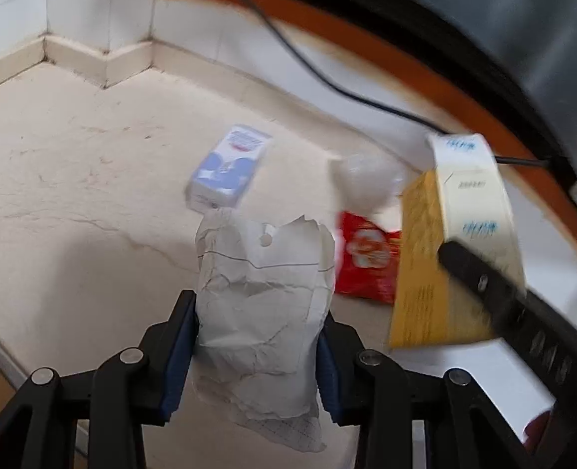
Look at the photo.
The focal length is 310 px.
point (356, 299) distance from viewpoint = 24.9 centimetres.
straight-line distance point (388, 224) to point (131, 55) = 36.7 centimetres.
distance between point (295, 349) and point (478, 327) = 11.4 centimetres.
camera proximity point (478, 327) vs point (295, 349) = Point (295, 349).
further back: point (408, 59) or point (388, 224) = Point (388, 224).
